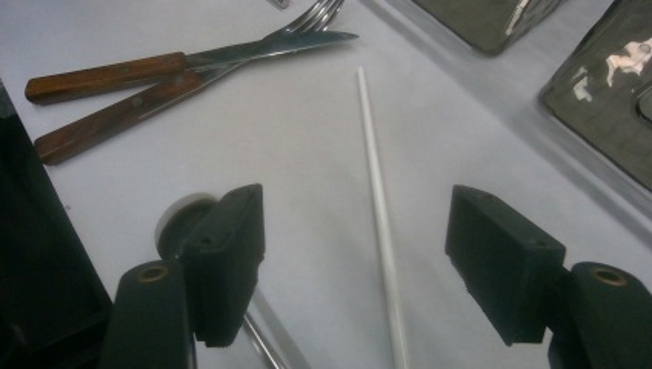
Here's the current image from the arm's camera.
Question: Less than 30 cm from the camera: is that where the point at (x=114, y=171) is? Write 1 for yes and 0 for no.
Answer: 1

Question: Distance of the point at (x=502, y=165) from the lens?
Answer: 17.7 cm.

Question: Checking: how far is the point at (x=54, y=280) from my camera right now?
Answer: 22.0 cm.

Question: What's the range from the camera to the point at (x=65, y=40)?
Answer: 22.5 cm.

Question: How far away does the point at (x=532, y=351) sit from the point where this was shot?
Answer: 14.3 cm.

Question: how far away is the point at (x=123, y=69) from the camera in this shot
Answer: 20.0 cm.

Question: Depth reading at the point at (x=382, y=97)?
Answer: 19.7 cm.

